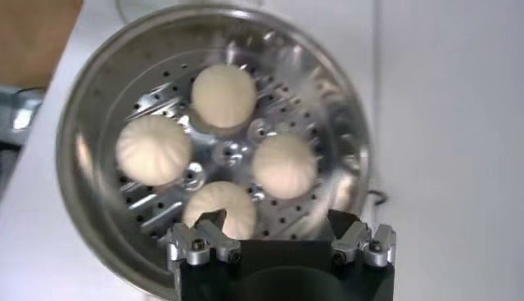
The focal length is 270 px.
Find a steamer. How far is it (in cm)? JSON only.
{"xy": [90, 106], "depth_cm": 26.2}
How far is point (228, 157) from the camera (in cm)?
32.5
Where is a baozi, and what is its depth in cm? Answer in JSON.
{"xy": [223, 94], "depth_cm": 30.0}
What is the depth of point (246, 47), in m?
0.346
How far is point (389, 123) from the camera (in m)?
0.539
